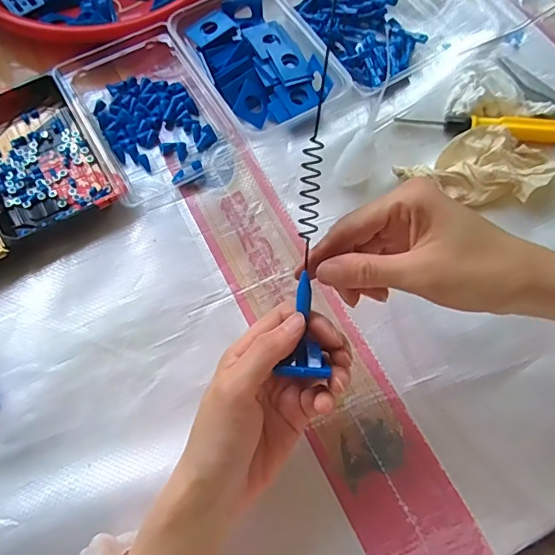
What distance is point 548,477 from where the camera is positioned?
35.5 cm

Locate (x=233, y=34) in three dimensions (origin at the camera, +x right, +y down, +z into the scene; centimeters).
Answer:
(-4.3, -23.5, 45.3)

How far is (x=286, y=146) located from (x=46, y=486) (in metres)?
0.34

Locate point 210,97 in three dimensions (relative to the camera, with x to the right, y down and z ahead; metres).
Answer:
(-0.063, -0.168, 0.439)

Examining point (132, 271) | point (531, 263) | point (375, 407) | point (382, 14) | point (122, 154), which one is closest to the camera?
point (531, 263)

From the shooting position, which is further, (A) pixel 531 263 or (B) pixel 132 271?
(B) pixel 132 271

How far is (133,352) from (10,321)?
10.6 centimetres

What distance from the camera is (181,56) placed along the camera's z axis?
1.464 ft

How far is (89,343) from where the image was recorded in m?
0.37

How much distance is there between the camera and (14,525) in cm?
32.2

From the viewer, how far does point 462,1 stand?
1.702 feet

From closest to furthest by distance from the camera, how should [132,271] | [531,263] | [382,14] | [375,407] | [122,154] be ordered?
[531,263] < [375,407] < [132,271] < [122,154] < [382,14]

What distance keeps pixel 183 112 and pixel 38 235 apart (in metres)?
0.17

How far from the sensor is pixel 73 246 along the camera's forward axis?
40.4cm

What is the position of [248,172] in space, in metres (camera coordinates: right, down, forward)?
(-0.026, -0.094, 0.428)

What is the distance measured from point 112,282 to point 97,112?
0.18 metres

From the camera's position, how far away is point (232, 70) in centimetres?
44.5

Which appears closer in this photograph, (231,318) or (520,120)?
(231,318)

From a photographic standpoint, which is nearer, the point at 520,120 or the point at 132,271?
the point at 132,271

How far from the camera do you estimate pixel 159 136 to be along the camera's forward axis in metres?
0.45

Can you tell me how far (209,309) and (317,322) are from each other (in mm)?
121

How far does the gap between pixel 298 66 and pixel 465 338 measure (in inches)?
11.31

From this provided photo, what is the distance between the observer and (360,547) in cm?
32.9
